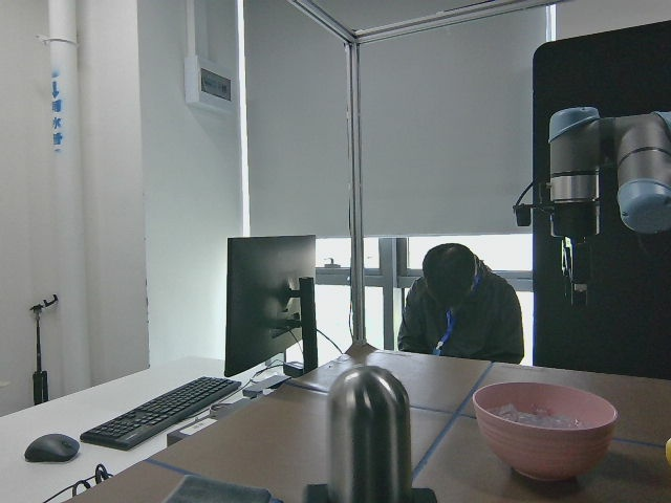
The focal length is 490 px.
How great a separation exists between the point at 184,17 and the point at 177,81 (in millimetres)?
342

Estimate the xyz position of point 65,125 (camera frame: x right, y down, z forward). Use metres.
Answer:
(-1.306, -0.624, 2.349)

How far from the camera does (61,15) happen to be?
2.295m

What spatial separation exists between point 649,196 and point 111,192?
2314 millimetres

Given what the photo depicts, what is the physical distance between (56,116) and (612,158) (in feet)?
7.964

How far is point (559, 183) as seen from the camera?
82.1cm

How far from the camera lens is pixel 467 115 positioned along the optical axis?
241.1cm

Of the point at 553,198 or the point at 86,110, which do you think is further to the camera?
the point at 86,110

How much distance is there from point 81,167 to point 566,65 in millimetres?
2313

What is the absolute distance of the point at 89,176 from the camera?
7.992 ft

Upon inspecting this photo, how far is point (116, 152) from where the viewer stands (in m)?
2.354

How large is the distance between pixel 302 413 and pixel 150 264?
5.402 feet

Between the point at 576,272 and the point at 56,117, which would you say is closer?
the point at 576,272

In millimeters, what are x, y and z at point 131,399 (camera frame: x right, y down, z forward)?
(-570, 406, 1358)

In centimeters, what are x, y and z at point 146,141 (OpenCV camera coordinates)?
(-90.3, -53.5, 232.1)

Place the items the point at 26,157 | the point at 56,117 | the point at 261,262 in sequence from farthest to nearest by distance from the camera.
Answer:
the point at 26,157
the point at 56,117
the point at 261,262

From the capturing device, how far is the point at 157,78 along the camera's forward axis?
7.781 feet

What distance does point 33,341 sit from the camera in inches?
101.84

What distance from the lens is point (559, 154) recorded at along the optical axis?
2.696 ft

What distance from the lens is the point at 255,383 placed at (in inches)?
57.88

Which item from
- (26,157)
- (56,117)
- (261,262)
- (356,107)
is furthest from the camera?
(26,157)

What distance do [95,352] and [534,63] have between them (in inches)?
99.94

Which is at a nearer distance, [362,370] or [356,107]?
[362,370]
